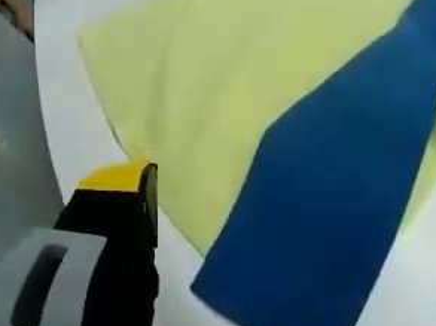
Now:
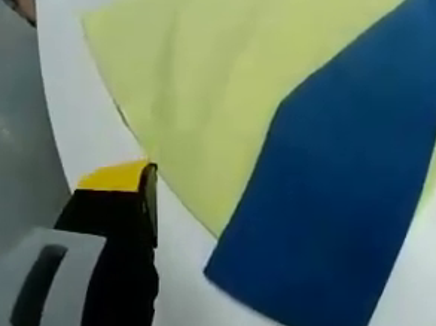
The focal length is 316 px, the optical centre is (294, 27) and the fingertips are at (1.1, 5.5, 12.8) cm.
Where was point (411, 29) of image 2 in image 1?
[400, 54]
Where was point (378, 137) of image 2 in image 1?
[363, 161]
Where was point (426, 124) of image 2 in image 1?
[411, 148]
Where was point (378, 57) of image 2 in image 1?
[365, 83]
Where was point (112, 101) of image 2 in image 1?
[105, 119]
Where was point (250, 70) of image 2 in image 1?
[241, 94]
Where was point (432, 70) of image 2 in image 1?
[418, 96]
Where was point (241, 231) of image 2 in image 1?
[228, 249]
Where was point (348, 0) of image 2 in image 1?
[339, 25]
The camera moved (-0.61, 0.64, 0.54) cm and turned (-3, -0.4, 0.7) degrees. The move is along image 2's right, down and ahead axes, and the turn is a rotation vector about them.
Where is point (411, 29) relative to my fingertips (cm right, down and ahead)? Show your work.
Match in image 1: (400, 54)
Lens distortion: too large to triangulate
Estimated depth ≈ 23.0 cm
Right of the camera ≈ 9.0 cm
Down from the camera ≈ 0.1 cm
Offset = (right, down, depth) - fingertips = (9.0, 0.1, 23.0) - (1.1, 5.5, 12.8) = (7.9, -5.4, 10.2) cm
Between the fingers? no
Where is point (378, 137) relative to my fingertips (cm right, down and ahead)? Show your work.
Match in image 1: (363, 161)
Lens distortion: large, but it has little effect on this depth
Corrected for the turn = (363, 161) rotated by (3, 0.4, -0.7) degrees = (365, 141)
Shift in x = 365 - 378 = -13 px
Pixels from centre = 365 - 294 = 71 px
Depth = (focal length · move right - pixels from centre · move ahead) / shift = (316 · (-0.61) - 71 · 0.54) / (-13) = (-192.76 - 38.34) / (-13) = -231.1 / (-13) = 17.8 cm
Right of the camera ≈ 5.1 cm
Down from the camera ≈ 6.7 cm
Offset = (right, down, depth) - fingertips = (5.1, 6.7, 17.8) - (1.1, 5.5, 12.8) = (4.0, 1.2, 5.0) cm
Between the fingers? no
